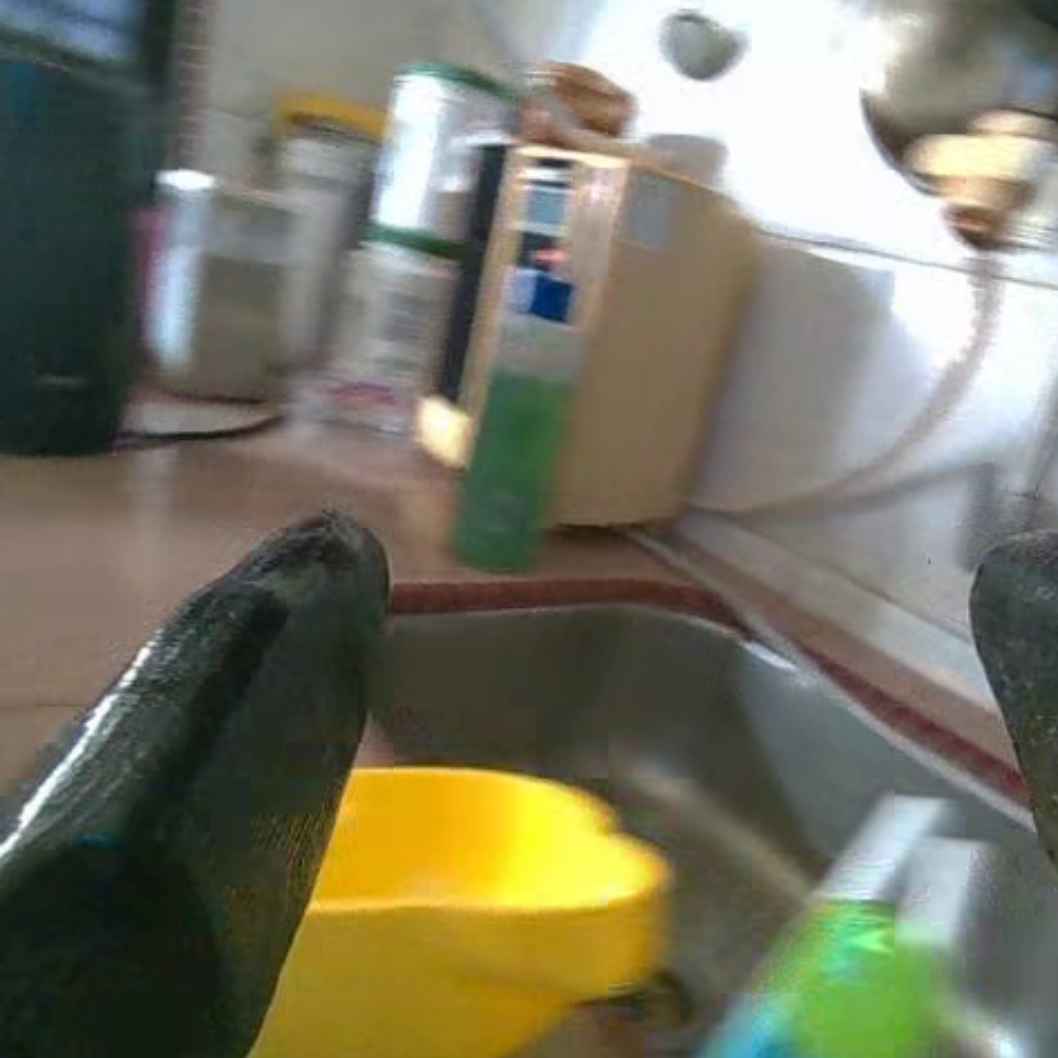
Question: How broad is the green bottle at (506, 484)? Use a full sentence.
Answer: The physical width of the green bottle at (506, 484) comes out to 5.0cm.

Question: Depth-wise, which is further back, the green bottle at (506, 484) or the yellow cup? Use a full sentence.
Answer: For the green bottle at (506, 484) versus the yellow cup, the deeper object is the green bottle.

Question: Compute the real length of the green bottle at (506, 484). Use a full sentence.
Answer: The true length of the green bottle at (506, 484), not its pixel size, is 19.4cm.

